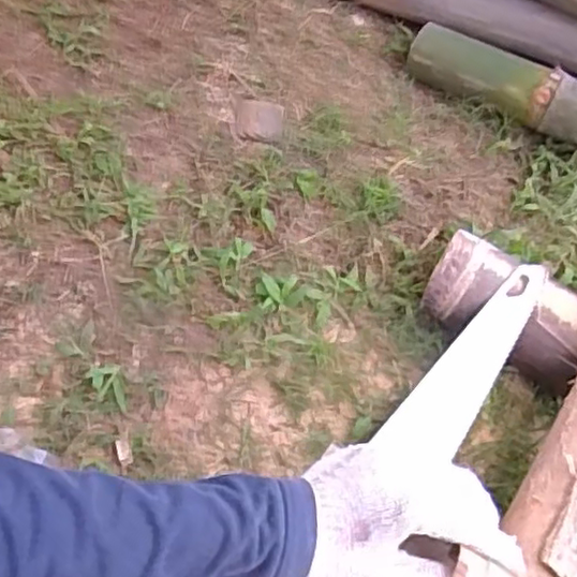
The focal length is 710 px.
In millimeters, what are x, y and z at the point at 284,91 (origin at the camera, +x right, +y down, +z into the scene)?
(-6, -291, 1016)

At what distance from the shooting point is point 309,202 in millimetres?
909

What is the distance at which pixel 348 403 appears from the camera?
0.77 meters

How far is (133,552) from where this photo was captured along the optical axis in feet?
1.42

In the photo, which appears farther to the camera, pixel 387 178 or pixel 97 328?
pixel 387 178

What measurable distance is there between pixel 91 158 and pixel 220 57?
0.26 metres

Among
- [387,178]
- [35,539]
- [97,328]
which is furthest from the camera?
[387,178]

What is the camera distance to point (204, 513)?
462 millimetres

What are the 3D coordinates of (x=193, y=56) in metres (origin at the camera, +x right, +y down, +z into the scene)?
(-0.141, -0.346, 1.022)

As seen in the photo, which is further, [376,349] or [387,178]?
[387,178]

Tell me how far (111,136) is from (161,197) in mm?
123

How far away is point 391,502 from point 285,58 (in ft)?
2.49

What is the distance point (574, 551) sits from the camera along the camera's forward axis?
22.42 inches

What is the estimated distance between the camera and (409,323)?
821 mm

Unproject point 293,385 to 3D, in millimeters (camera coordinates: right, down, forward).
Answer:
(5, 103, 785)

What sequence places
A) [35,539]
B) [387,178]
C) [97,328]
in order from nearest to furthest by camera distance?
[35,539], [97,328], [387,178]

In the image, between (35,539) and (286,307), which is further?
(286,307)

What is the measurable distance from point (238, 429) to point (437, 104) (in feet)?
1.80

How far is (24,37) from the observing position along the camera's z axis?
3.359ft

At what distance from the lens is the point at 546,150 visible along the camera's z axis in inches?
38.02

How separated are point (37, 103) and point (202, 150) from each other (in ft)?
0.77

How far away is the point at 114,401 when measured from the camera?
763 millimetres

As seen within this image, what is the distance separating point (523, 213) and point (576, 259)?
86 mm
